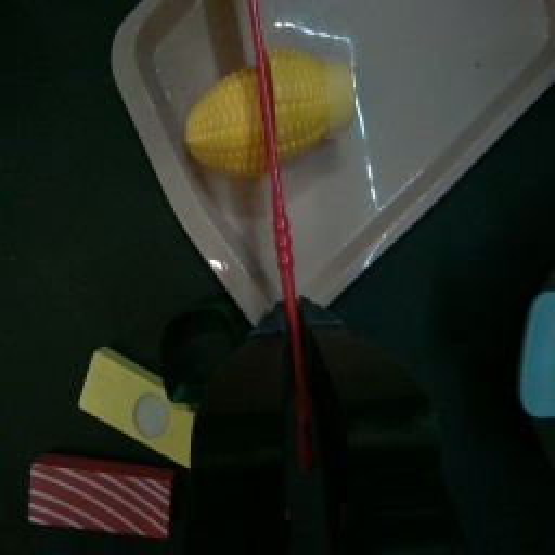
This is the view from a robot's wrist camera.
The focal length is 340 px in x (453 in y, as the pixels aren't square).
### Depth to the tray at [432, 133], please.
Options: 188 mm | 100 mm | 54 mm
188 mm

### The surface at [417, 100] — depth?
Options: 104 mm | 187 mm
187 mm

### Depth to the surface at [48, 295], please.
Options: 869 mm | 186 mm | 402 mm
186 mm

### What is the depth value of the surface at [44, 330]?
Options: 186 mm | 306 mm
186 mm

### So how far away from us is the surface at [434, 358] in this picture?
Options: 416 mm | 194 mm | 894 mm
194 mm

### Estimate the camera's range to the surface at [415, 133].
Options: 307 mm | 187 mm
187 mm

